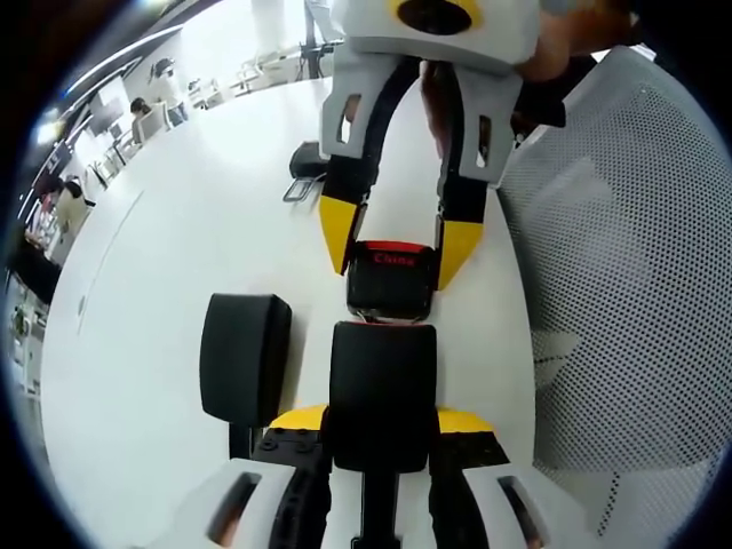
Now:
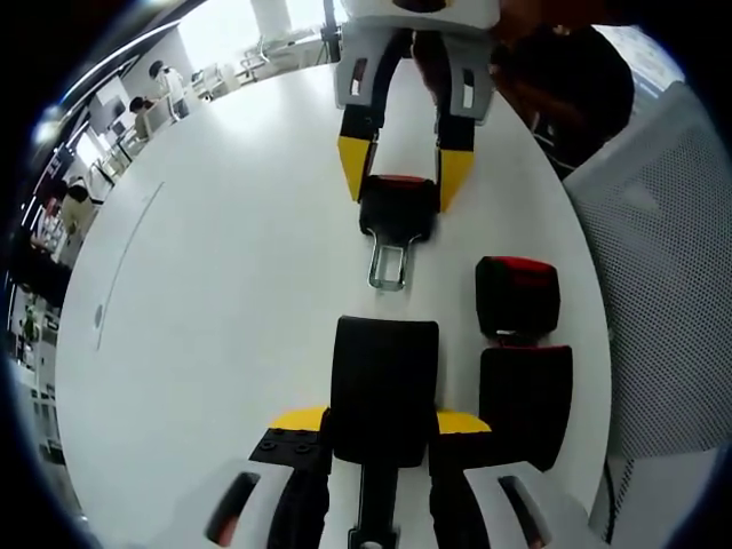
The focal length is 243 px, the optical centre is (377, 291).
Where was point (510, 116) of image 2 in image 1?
hidden
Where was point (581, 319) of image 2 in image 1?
[488, 309]
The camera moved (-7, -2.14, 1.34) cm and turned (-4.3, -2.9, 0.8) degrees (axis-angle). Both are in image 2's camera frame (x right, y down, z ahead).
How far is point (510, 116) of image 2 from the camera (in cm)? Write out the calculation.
Same point in image 1: hidden, so can't triangulate
Depth by eye ≈ 23.7 cm
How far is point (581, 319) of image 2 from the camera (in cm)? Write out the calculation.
Same point in image 1: (488, 309)
Lens distortion: too large to triangulate
Depth by eye ≈ 13.3 cm
